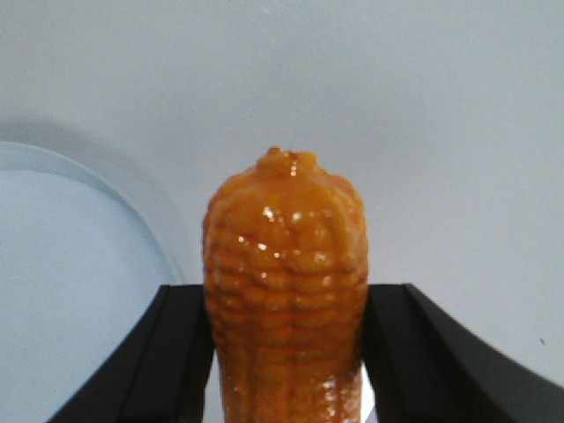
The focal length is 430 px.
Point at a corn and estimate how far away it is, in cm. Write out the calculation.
Location: (286, 246)
Edge pixels: (204, 285), (367, 285)
Apparent size = 367 - 204 = 163 px
True size ≈ 3.8 cm
Depth = focal length · true size / apparent size = 430 · 3.8 / 163 = 10.0 cm
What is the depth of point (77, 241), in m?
0.221
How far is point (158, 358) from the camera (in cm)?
8.7
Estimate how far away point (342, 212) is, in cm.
9.7
